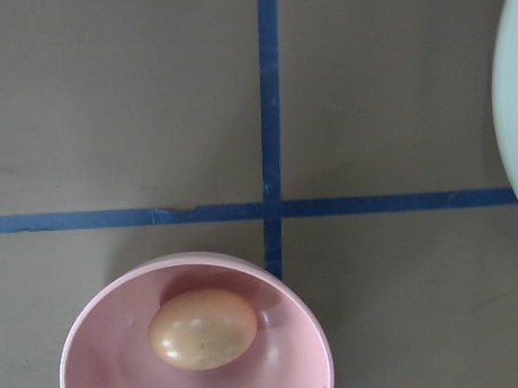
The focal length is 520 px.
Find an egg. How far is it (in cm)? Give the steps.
Location: (202, 330)
Opposite edges: (149, 328), (257, 328)
Apparent size = 257 - 149 = 108 px
Physical size ≈ 5.7 cm
Depth = focal length × physical size / apparent size = 520 × 5.7 / 108 = 27.4 cm
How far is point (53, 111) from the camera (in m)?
0.268
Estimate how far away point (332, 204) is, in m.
0.285
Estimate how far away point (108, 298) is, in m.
0.249
